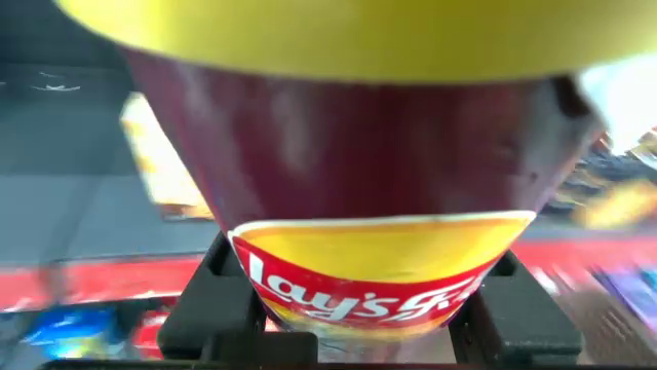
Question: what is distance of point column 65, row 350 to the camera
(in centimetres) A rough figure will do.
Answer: 53 centimetres from the camera.

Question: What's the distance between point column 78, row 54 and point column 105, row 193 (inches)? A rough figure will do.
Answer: ~7 inches

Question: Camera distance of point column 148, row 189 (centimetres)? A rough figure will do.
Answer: Approximately 40 centimetres.

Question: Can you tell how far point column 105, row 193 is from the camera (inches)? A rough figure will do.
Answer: Somewhere near 15 inches.

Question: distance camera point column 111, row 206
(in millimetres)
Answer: Its depth is about 376 millimetres.

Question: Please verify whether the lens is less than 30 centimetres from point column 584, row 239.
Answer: No.

